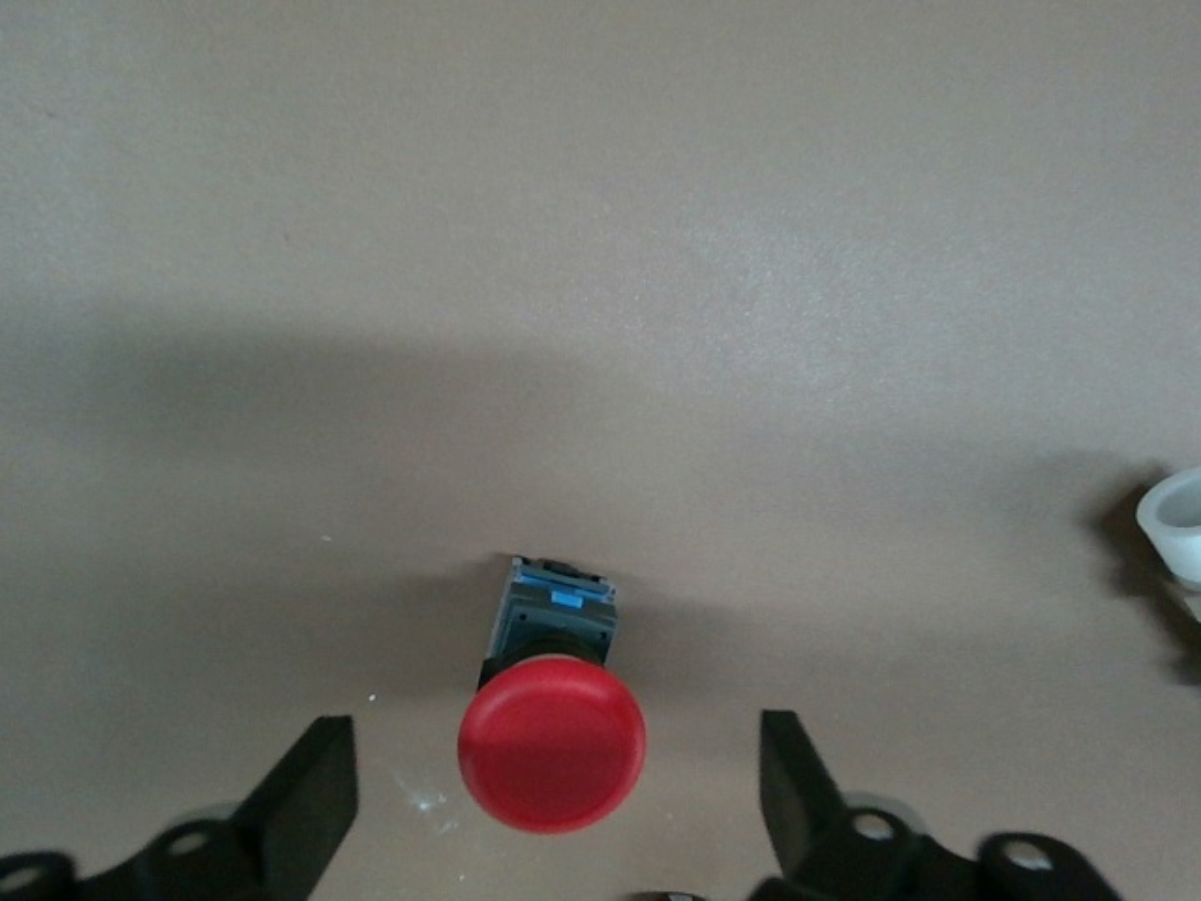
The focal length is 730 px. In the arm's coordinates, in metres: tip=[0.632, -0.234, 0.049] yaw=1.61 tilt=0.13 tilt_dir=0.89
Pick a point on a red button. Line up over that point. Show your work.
Red button: at (554, 738)
Going straight down, the gripper lands at: (560, 733)
Offset right in the picture ~ -0.002 m
Offset up in the picture ~ 0.011 m
Picture right, in the arm's axes = (cos(yaw), sin(yaw)) = (cos(1.61), sin(1.61)) = (-0.039, 0.999)
Picture up, in the arm's axes = (-sin(yaw), cos(yaw)) = (-0.999, -0.039)
Move = offset right * picture right + offset up * picture up = -0.002 * (-0.039, 0.999) + 0.011 * (-0.999, -0.039) = (-0.011, -0.002) m
Target = tip + move = (0.632, -0.234) + (-0.011, -0.002) = (0.621, -0.236) m
Length of the move = sqrt((-0.011)**2 + (-0.002)**2) = 0.011 m
Lined up to begin with (within 0.02 m)? 0.011 < 0.02, so yes
